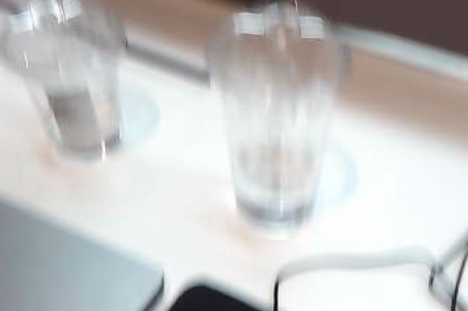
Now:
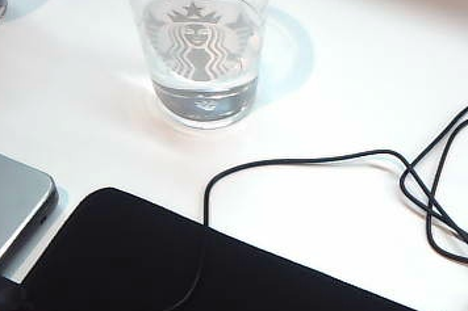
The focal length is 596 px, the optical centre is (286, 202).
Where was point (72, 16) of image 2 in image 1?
[170, 145]
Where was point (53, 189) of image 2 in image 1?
[161, 286]
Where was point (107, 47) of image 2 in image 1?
[196, 170]
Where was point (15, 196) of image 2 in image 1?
[133, 287]
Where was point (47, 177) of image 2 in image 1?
[157, 273]
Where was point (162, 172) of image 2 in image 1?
[240, 271]
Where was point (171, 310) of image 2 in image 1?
out of view
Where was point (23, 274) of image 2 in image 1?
out of view
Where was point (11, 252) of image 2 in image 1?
out of view
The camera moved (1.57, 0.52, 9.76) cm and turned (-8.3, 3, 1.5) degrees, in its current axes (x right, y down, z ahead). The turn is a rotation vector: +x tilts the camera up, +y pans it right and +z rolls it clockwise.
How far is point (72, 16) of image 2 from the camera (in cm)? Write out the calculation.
Match in image 1: (170, 145)
Lens distortion: small
Without the rotation = (170, 145) rotated by (8.3, -3, -1.5) degrees = (131, 58)
Parallax in x = 131 - 72 = 59 px
Pixels from centre = 131 - 286 = -155 px
Depth = (focal length * move right - pixels from centre * move ahead) / parallax = (596 * 1.57 - (-155) * 9.76) / 59 = (935.72 - (-1512.8)) / 59 = 2448.52 / 59 = 41.5 cm
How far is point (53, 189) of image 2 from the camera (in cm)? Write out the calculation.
Match in image 1: (161, 286)
Lens distortion: small
Without the rotation = (161, 286) rotated by (8.3, -3, -1.5) degrees = (131, 203)
Parallax in x = 131 - 53 = 78 px
Pixels from centre = 131 - 286 = -155 px
Depth = (focal length * move right - pixels from centre * move ahead) / parallax = (596 * 1.57 - (-155) * 9.76) / 78 = (935.72 - (-1512.8)) / 78 = 2448.52 / 78 = 31.4 cm
